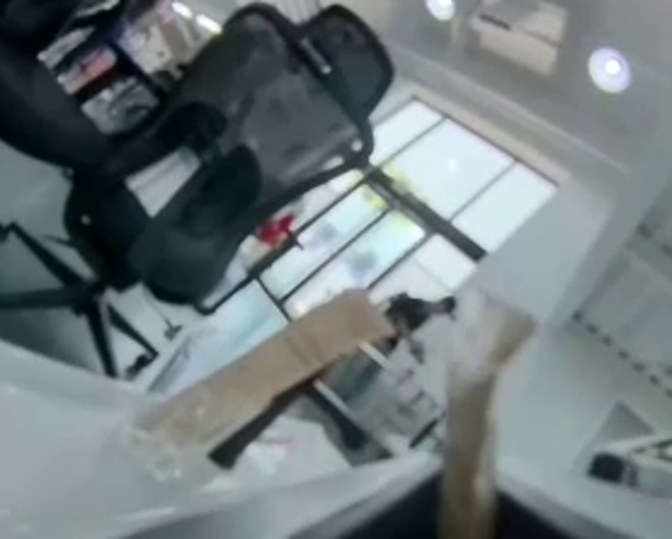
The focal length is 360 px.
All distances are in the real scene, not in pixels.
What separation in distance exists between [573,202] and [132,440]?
200.24 inches

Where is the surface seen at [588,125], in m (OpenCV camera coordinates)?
(3.413, -2.114, 4.090)

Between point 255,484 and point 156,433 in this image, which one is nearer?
point 156,433

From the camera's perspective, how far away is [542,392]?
3276mm

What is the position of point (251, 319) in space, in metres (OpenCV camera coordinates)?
(-1.062, 0.610, 4.673)

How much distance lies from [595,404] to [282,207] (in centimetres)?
379.2

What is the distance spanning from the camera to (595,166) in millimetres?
3955

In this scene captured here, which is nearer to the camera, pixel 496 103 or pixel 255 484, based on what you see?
pixel 255 484

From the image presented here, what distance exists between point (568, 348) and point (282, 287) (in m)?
3.666

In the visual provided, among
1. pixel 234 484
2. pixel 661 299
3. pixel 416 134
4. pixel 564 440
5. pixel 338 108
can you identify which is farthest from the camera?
pixel 416 134

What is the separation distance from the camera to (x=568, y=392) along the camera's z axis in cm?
316.9

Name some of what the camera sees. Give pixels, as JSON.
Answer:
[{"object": "wrapper", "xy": [464, 452]}]

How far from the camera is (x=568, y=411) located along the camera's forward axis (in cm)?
308.0

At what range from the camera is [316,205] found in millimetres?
5407

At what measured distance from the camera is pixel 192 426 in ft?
0.859

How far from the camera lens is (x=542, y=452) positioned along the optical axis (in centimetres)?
300.8

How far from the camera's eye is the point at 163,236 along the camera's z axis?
2.698ft

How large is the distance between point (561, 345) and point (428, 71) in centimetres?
480.3
